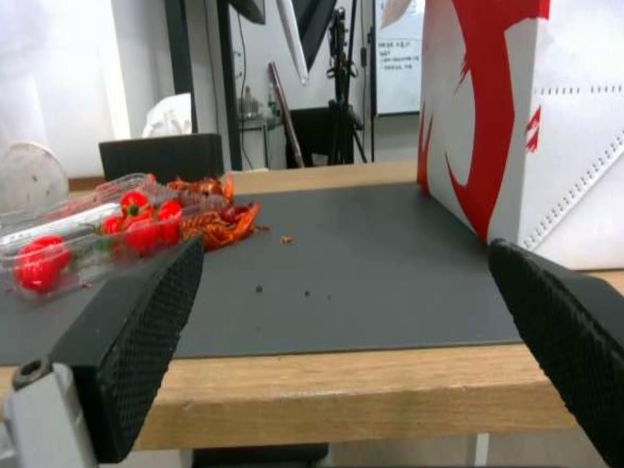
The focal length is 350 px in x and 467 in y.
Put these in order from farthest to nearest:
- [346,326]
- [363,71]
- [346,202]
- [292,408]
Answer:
[363,71]
[346,202]
[346,326]
[292,408]

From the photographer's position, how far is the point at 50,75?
0.75 metres

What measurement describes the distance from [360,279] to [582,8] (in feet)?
0.61

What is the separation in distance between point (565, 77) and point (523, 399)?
5.73 inches

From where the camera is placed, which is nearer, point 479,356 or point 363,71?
point 479,356

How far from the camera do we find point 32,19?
76.7 cm

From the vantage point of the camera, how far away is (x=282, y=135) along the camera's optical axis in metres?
2.75

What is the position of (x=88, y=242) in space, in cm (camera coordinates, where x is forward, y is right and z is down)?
(29.8, -19.3, 0.6)

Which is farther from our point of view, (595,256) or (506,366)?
(595,256)

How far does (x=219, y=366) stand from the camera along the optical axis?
0.639ft

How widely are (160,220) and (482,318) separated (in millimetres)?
290

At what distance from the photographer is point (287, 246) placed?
1.131ft

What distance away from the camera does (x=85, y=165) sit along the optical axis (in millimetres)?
794

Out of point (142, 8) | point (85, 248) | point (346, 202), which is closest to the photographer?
point (85, 248)

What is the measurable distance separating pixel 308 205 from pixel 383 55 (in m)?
2.24

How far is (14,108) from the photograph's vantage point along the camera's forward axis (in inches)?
31.90

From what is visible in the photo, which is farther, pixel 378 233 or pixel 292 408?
pixel 378 233

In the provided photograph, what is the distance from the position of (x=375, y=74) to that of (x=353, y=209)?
221.9 centimetres

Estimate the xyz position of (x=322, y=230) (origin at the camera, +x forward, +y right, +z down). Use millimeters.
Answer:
(381, 12, -2)

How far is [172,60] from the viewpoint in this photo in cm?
90.3

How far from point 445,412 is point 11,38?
1038 millimetres

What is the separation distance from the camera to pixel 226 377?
186mm

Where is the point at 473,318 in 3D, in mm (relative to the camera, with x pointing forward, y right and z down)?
(214, 100, 40)
